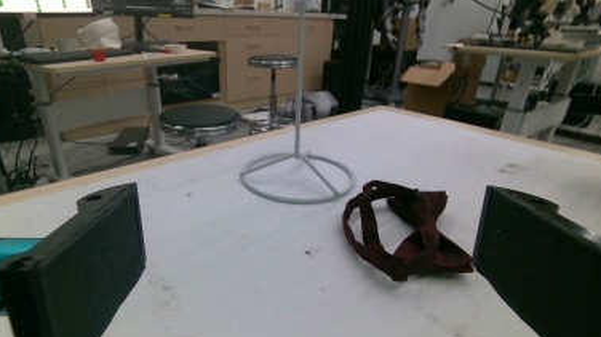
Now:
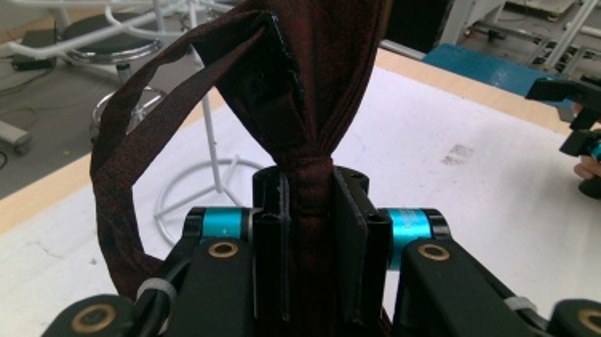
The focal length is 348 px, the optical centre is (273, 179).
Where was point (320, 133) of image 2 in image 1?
moved
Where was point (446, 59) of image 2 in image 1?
hidden
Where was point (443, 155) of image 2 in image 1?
[497, 168]
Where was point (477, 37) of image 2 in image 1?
hidden
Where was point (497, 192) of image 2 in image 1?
[555, 191]
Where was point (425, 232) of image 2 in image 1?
moved
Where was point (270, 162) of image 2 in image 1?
[337, 159]
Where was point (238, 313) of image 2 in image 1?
on the gripper
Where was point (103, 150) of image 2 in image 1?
moved
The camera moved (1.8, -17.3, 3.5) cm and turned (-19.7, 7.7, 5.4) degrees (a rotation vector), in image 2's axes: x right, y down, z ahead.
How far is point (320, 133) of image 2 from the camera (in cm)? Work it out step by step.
Match in image 1: it moved, so can't triangulate
Estimated depth ≈ 8.8 cm
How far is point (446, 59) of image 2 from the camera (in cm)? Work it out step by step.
Match in image 1: hidden, so can't triangulate
Estimated depth ≈ 160.1 cm
